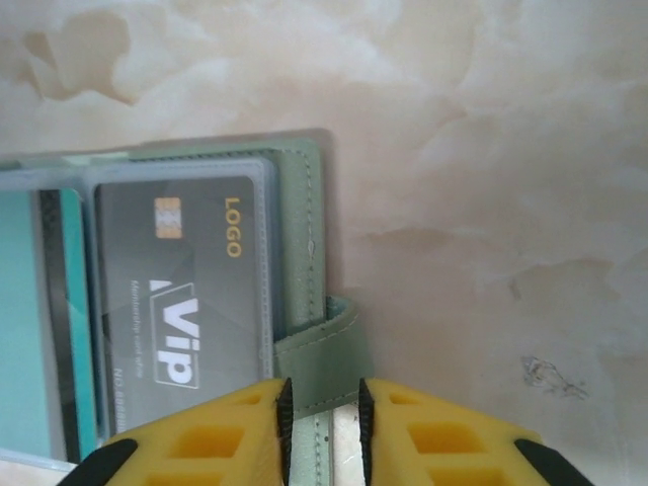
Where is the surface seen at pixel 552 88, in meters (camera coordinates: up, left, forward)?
(0.036, -0.052, 0.091)

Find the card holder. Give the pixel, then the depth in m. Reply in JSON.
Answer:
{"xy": [304, 204], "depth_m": 0.108}

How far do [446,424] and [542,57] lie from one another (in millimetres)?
83

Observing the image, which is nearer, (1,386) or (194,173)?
(194,173)

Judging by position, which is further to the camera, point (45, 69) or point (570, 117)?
point (45, 69)

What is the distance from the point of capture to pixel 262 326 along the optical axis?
106mm

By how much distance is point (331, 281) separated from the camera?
0.109 meters

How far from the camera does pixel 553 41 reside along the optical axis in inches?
3.53

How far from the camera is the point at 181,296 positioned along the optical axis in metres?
0.112

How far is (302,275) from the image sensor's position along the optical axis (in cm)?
10.9

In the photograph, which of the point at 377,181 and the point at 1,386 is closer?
the point at 377,181

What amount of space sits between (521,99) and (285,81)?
5.9cm

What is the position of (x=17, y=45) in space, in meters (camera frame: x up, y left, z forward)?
(0.065, 0.099, 0.127)

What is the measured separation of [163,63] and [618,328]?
0.138 m

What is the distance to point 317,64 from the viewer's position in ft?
0.340

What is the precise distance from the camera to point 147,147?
0.119 meters

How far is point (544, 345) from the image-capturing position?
9.7cm

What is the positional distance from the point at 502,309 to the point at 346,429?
0.054 metres
